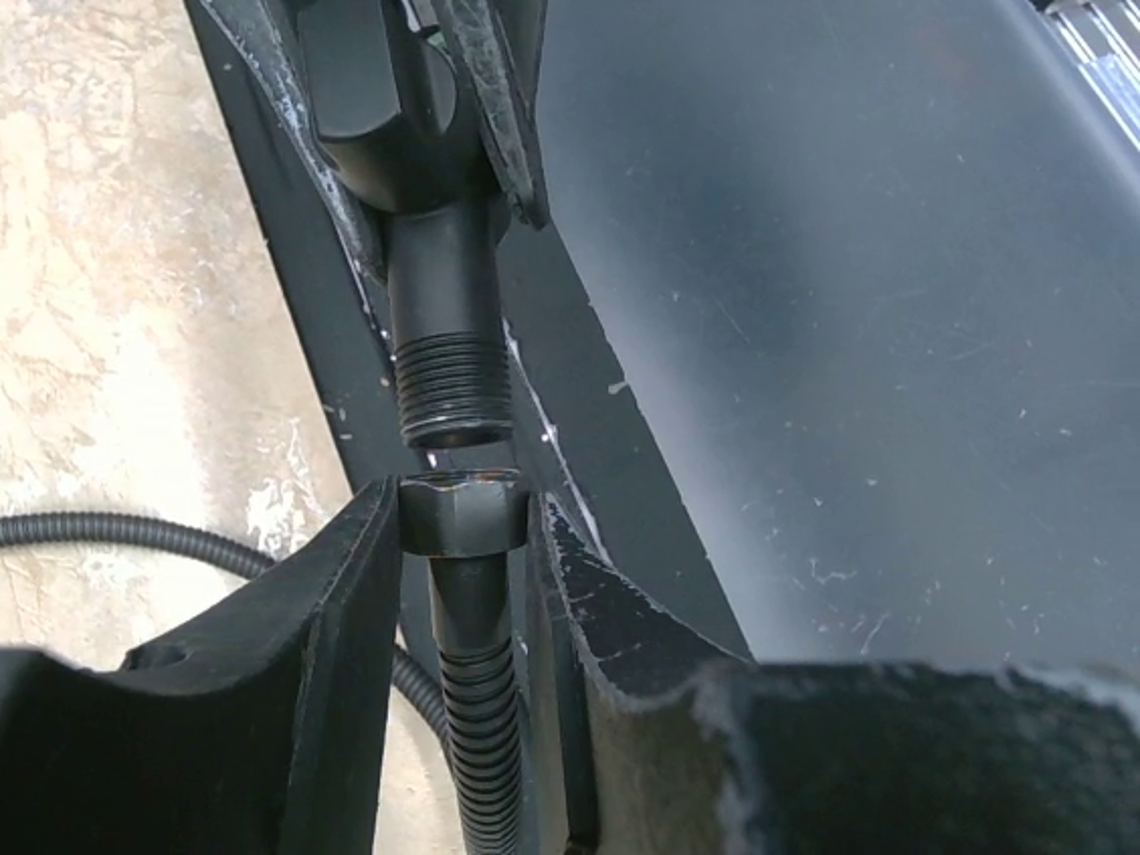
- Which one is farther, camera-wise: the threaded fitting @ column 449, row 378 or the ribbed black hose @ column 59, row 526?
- The ribbed black hose.
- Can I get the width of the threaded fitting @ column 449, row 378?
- 1.9 centimeters.
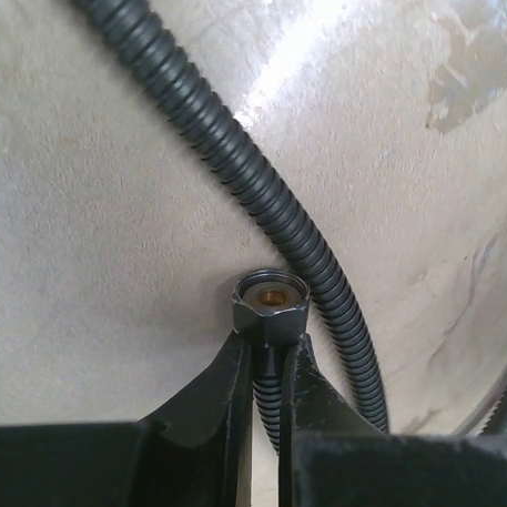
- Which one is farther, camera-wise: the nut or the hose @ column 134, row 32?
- The nut.
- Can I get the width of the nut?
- 2.2 centimeters.
